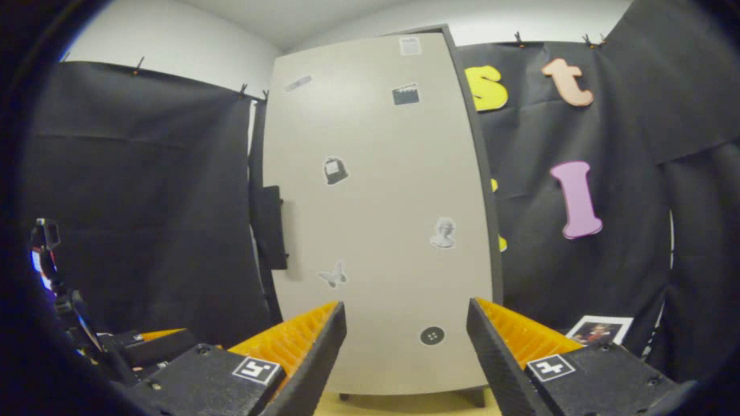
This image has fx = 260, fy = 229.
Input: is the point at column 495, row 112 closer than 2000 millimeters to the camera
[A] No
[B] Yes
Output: B
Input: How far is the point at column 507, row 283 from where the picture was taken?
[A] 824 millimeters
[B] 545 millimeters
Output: A
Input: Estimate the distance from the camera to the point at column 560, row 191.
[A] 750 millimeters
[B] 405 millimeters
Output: A
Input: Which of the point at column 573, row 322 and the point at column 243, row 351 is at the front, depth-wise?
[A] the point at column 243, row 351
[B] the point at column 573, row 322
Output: A
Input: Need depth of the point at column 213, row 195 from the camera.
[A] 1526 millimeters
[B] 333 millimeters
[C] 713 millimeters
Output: C
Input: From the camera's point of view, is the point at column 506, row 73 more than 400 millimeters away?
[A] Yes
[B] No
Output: A
